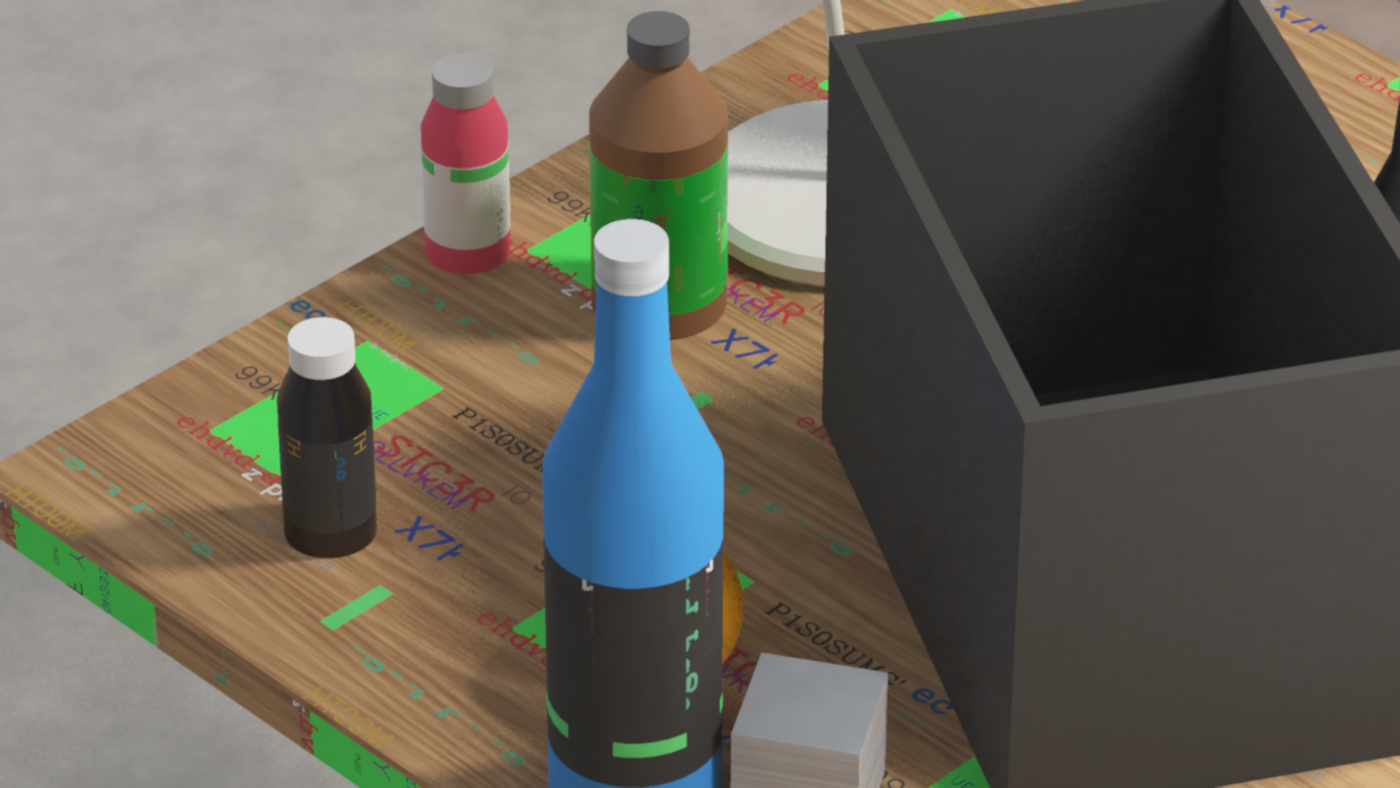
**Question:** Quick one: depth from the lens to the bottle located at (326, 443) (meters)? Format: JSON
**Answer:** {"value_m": 2.50}

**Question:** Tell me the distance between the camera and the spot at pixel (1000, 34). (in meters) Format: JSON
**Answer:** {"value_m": 2.50}

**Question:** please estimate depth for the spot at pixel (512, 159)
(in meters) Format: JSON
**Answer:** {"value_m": 4.11}

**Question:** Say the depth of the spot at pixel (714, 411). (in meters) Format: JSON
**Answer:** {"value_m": 2.63}

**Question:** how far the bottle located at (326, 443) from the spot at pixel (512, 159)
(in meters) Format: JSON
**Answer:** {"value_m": 1.62}

